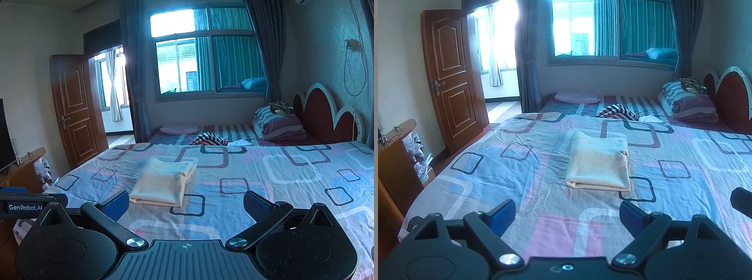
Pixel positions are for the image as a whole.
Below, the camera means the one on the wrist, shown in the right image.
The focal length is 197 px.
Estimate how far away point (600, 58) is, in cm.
217.5
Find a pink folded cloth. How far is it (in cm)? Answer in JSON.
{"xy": [576, 98], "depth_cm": 214.6}
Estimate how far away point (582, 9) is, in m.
2.006
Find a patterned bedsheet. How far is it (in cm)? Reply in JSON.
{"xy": [692, 162], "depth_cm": 64.3}
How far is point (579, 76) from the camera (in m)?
2.291
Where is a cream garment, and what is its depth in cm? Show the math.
Pixel: (599, 162)
Edges: (569, 159), (627, 164)
Size in the image = √((627 - 569)² + (164 - 159)²) = 58 px
True size ≈ 18.3 cm
Distance from the camera = focal length × true size / size in the image = 197 × 18.3 / 58 = 62.2 cm
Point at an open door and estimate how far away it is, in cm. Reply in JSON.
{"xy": [451, 77], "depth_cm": 208.1}
